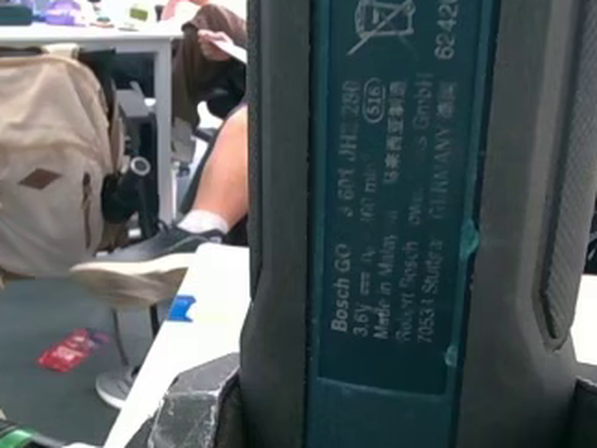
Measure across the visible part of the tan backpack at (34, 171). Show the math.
Physical span ≈ 38.8 cm
Edge pixels: (31, 56), (38, 277)
Span in pixels = √((38 - 31)² + (277 - 56)²) = 221 px
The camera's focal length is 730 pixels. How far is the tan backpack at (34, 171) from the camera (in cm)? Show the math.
Distance from the camera = focal length · physical span / span in pixels = 730 · 38.8 / 221 = 128.2 cm
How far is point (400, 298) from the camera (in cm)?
6.7
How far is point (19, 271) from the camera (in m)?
1.332
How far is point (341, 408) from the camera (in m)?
0.072
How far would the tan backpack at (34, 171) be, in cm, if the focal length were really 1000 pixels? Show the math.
Distance from the camera = focal length · physical span / span in pixels = 1000 · 38.8 / 221 = 175.6 cm
